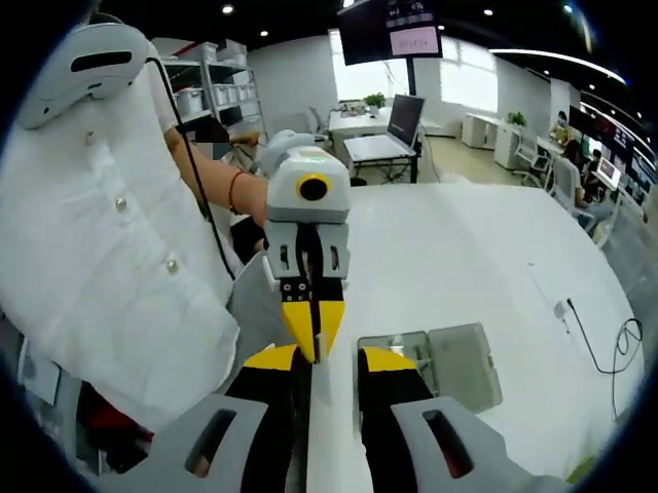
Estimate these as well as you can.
How far back from the point at (280, 177) is the point at (181, 238) along the optical axis? I need it in cm. Leave out the unit.
3.3
Ranking the point at (379, 301) and the point at (367, 74) by distance from the camera, which comes out farther?
point at (367, 74)
how far away is the point at (386, 125) from the camera in this shot
I need it in cm. Leave out the unit.
188.0
